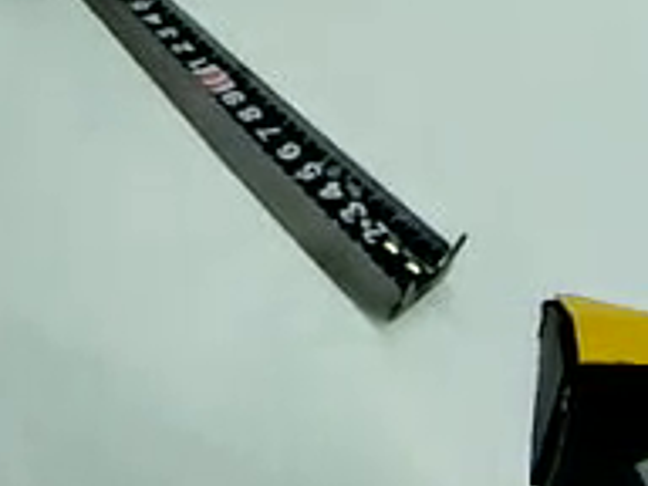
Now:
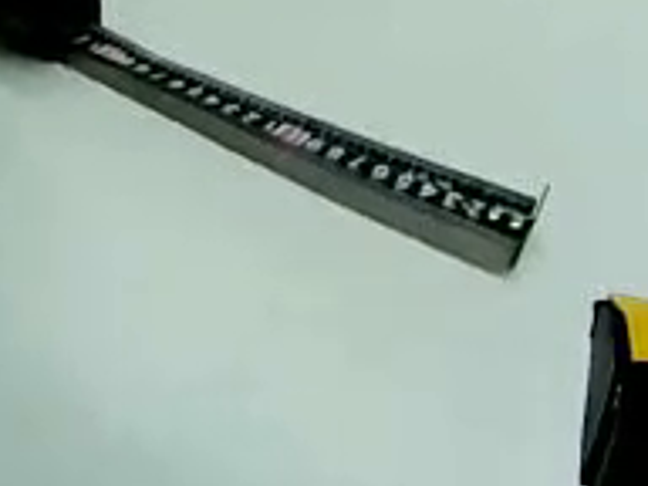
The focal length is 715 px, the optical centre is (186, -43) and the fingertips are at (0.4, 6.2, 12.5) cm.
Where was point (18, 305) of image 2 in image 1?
out of view
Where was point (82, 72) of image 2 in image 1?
out of view
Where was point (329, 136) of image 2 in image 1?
[253, 92]
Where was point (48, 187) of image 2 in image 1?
out of view
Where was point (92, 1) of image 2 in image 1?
out of view
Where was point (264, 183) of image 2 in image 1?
[170, 127]
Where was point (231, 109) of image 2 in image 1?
[168, 33]
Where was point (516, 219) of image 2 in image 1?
[415, 263]
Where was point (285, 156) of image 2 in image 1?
[200, 102]
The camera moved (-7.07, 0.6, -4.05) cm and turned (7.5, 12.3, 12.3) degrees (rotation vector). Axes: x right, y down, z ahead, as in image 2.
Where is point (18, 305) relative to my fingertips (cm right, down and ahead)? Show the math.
Same point in image 1: out of view, so can't triangulate
Estimated depth ~ 22.6 cm
Right of the camera ~ -5.9 cm
Down from the camera ~ 12.3 cm
Offset = (right, down, depth) - fingertips = (-5.9, 12.3, 22.6) - (0.4, 6.2, 12.5) = (-6.3, 6.1, 10.1) cm
If I closed now, would that point be between the fingertips? no
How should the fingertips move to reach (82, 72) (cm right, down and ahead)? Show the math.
Same point in image 1: out of view, so can't triangulate
Estimated depth ~ 33.7 cm
Right of the camera = (x - centre x) * depth / focal length = (82 - 186) * 33.7 / 715 = -4.9 cm
Down from the camera = (y - centre y) * depth / focal length = (72 - (-43)) * 33.7 / 715 = 5.4 cm
Offset = (right, down, depth) - fingertips = (-4.9, 5.4, 33.7) - (0.4, 6.2, 12.5) = (-5.3, -0.8, 21.2) cm
If I closed now, would that point be between the fingertips? no
